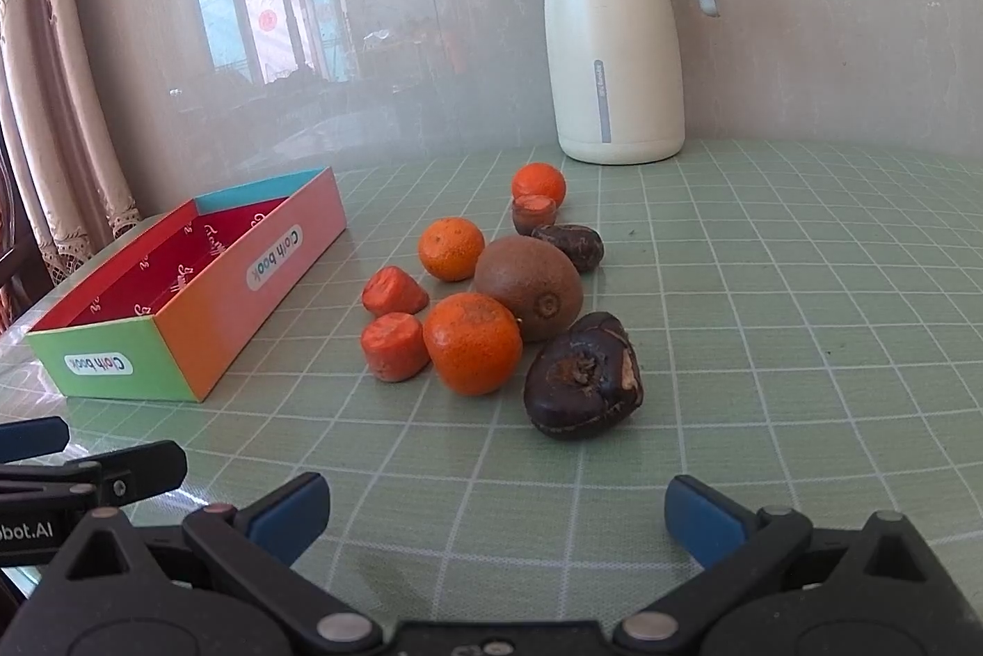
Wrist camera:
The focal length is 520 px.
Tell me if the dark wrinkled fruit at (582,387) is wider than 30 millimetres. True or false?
true

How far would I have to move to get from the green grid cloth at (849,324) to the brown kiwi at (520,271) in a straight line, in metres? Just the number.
0.167

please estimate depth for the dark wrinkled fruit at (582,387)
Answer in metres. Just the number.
0.183

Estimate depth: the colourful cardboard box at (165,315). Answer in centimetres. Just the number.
22.2

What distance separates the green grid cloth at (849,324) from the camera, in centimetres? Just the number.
21.6

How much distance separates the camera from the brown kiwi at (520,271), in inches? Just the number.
8.8

